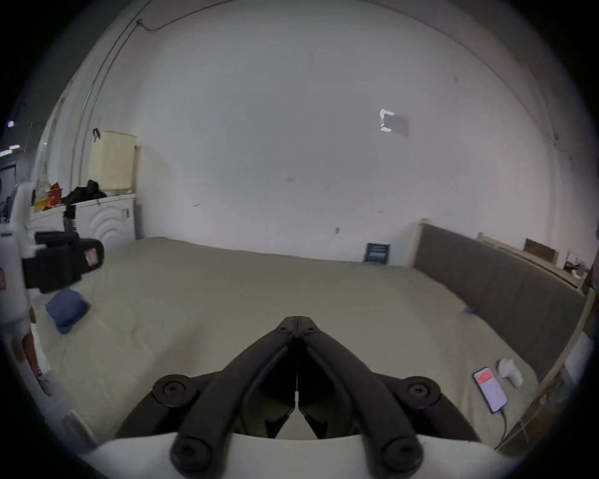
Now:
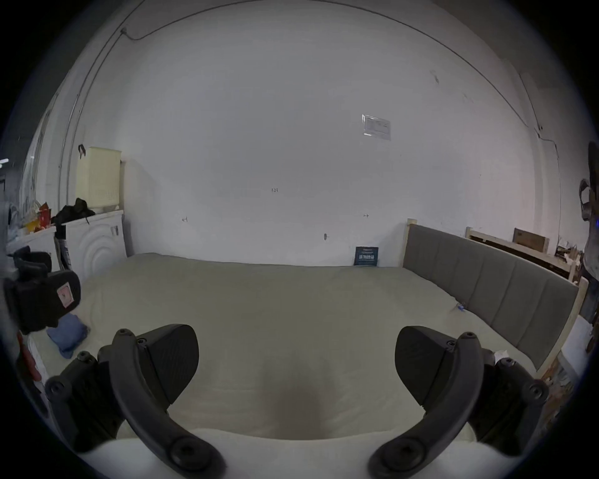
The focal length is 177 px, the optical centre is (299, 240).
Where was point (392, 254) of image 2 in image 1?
[403, 254]
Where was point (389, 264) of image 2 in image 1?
[399, 264]
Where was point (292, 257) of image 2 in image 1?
[302, 249]
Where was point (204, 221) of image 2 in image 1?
[216, 208]
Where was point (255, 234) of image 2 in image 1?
[266, 224]
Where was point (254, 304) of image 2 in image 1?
[260, 292]
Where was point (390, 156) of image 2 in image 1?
[407, 154]
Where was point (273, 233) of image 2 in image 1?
[284, 223]
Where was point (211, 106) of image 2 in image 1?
[228, 95]
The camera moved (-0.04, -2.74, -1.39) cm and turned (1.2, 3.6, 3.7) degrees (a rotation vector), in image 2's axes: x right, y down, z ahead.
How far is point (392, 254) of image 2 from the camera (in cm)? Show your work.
Same point in image 1: (403, 254)
Lens distortion: too large to triangulate
Depth by eye ≈ 121.2 cm
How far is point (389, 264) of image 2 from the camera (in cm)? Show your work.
Same point in image 1: (399, 264)
Lens distortion: too large to triangulate
Depth by eye ≈ 123.0 cm
